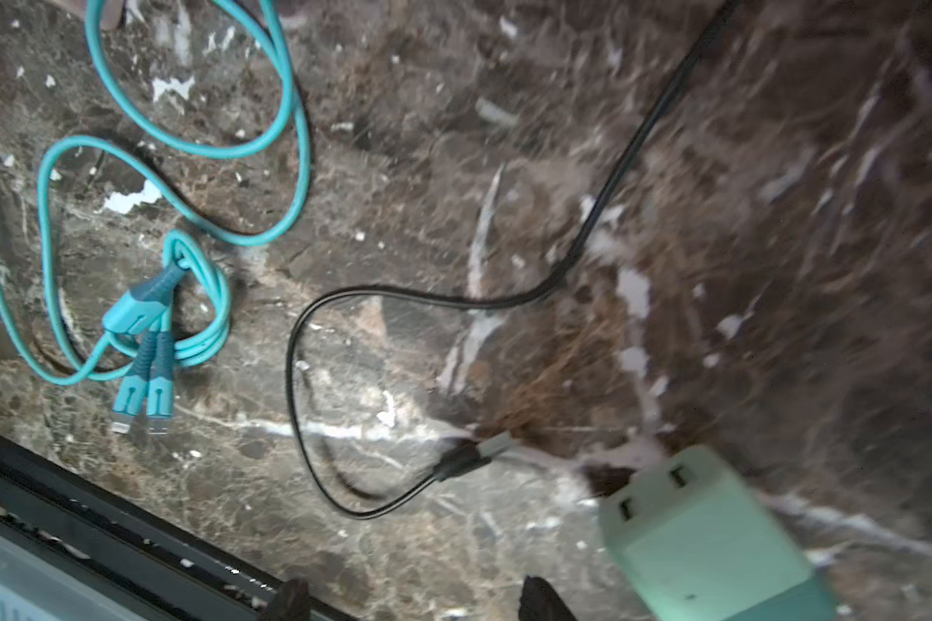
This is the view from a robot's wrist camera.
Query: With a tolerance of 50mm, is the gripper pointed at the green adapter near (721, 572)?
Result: No
